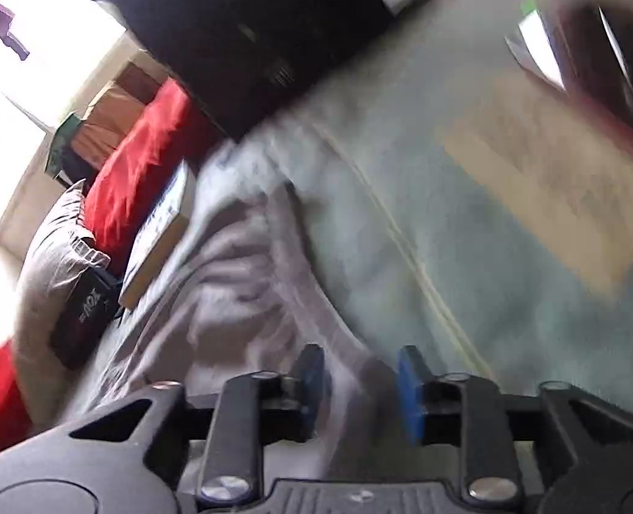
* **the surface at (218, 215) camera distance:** 16.9 in.
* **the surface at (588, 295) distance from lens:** 5.4 in.
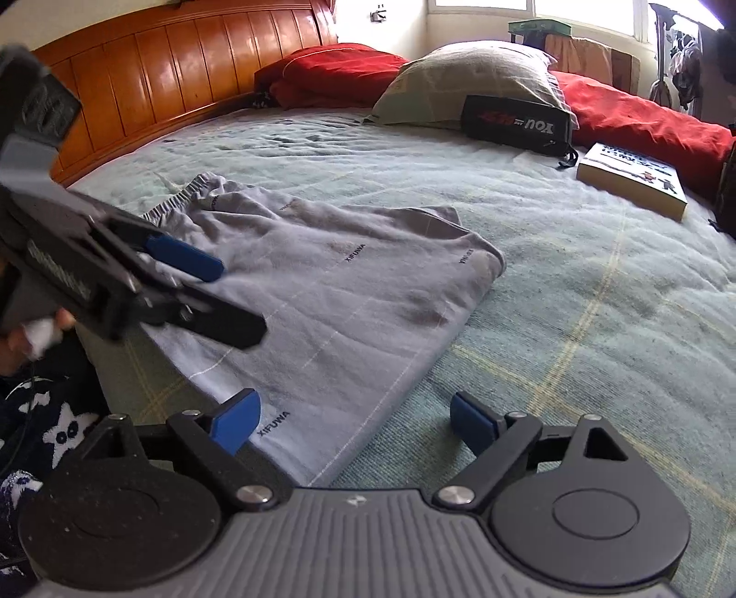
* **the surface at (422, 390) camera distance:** 6.3 in.
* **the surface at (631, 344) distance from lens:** 6.4 in.
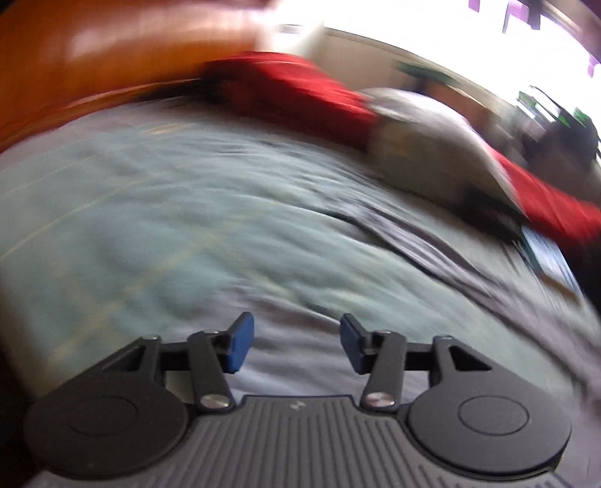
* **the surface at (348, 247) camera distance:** 13.7 in.
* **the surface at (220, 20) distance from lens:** 32.9 in.
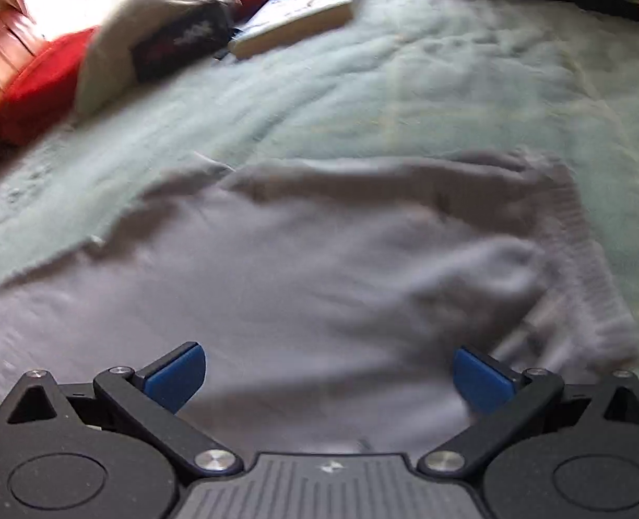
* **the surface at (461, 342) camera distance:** 5.6 in.
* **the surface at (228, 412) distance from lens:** 6.3 in.
